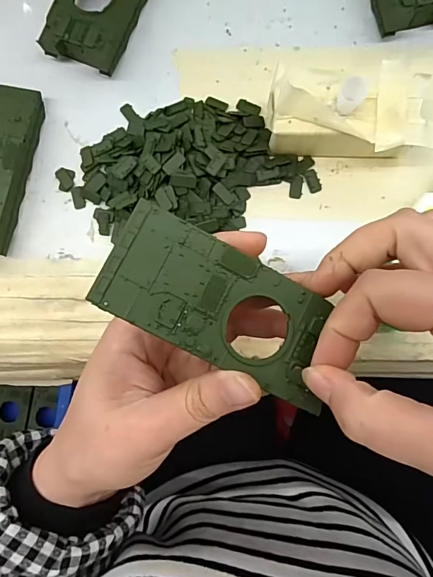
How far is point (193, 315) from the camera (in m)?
0.166
